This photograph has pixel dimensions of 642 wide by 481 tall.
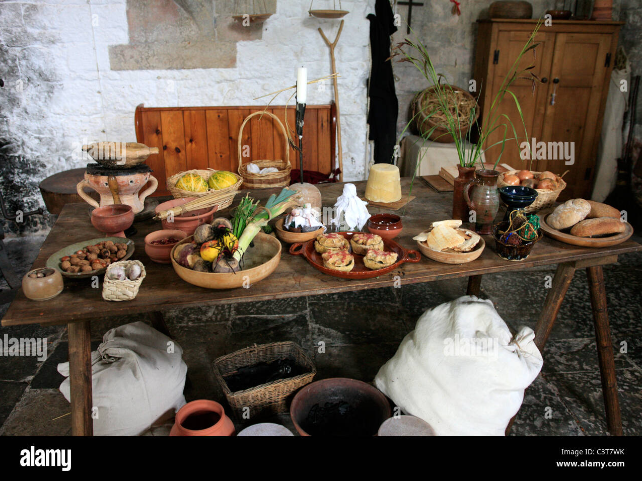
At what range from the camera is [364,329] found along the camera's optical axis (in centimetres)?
330

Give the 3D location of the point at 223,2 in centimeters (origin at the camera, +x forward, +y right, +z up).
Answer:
(408, -83, 203)

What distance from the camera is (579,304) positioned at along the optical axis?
3581mm

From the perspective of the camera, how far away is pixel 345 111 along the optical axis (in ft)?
15.1

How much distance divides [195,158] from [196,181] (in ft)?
5.82

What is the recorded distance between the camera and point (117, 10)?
3.99 m

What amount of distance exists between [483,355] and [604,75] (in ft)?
14.3

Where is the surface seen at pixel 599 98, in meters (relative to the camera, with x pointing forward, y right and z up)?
(5.16, 3.01, 1.53)

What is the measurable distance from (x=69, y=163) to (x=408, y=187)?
3.20m

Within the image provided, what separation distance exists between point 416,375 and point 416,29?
4.47 meters

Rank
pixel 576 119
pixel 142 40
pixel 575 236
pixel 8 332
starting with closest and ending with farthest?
pixel 575 236, pixel 8 332, pixel 142 40, pixel 576 119

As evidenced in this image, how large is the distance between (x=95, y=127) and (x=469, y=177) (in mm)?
3425

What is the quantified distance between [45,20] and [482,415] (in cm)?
439

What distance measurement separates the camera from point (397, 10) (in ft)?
17.4

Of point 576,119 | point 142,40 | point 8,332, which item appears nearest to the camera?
point 8,332

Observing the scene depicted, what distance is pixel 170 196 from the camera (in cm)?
307

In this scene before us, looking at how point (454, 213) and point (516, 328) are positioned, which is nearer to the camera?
point (454, 213)

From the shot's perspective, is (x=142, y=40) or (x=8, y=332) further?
(x=142, y=40)

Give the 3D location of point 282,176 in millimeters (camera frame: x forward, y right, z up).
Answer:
(3589, -290, 481)

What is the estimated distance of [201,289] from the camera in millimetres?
1904

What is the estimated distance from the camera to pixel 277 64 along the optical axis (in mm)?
4345

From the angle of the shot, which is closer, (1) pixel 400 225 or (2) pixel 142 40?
(1) pixel 400 225

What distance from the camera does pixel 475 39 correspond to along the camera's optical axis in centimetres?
550
